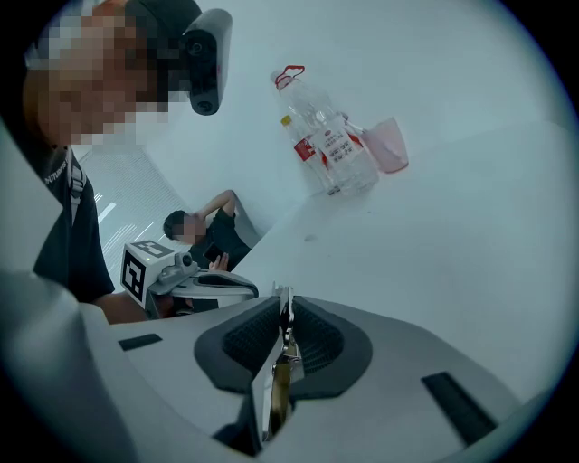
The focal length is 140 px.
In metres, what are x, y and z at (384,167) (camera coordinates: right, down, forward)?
(0.195, -0.126, 0.232)

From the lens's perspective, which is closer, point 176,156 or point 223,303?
point 223,303

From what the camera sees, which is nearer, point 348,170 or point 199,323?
point 199,323

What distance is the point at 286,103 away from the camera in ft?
1.011

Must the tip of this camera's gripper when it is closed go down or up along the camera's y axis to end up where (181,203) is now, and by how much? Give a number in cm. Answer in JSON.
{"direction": "up", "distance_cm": 26.9}

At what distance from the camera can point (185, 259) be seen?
191 millimetres

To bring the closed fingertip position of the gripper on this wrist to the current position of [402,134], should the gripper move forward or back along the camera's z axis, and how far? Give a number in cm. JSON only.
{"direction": "forward", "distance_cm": 6.7}

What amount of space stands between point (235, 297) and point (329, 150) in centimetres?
28.6

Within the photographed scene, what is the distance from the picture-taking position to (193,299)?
0.143m

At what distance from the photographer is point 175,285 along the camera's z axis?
149 millimetres

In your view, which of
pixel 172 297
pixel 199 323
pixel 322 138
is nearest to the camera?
pixel 199 323

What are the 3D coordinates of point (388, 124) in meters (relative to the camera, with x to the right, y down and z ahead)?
(0.185, -0.194, 0.180)

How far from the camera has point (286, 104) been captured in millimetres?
310

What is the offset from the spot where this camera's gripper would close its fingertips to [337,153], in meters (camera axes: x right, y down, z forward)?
(0.100, -0.196, 0.122)

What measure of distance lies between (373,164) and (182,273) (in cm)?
39.7

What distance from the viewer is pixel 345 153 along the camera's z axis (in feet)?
0.733

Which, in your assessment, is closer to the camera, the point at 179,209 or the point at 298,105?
the point at 298,105

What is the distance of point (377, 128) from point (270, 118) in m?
0.329

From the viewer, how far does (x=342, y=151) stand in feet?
0.731

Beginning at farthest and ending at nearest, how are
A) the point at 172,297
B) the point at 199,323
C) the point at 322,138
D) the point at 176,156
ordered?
the point at 176,156 → the point at 322,138 → the point at 172,297 → the point at 199,323

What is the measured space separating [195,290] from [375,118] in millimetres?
428

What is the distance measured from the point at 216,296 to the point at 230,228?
0.728 meters

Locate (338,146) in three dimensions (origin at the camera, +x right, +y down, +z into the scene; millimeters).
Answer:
(92, -153, 220)

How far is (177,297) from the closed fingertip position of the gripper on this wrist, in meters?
0.150

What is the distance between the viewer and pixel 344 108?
22.4 cm

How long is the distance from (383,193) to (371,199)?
0.076 ft

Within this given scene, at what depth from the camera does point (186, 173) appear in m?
0.946
